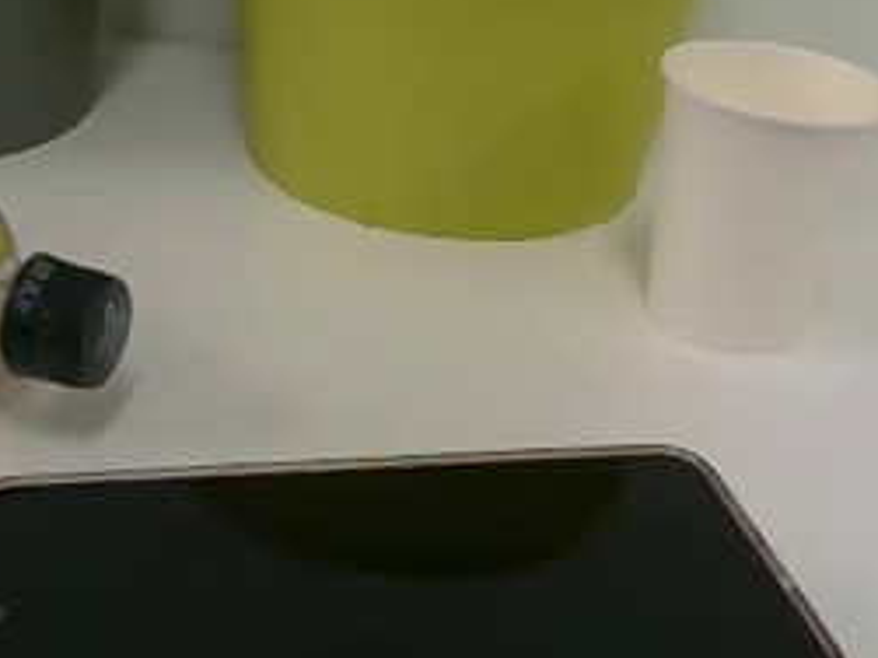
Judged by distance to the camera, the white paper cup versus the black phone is farther.
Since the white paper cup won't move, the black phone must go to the right in the image to meet it.
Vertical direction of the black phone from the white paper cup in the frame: down
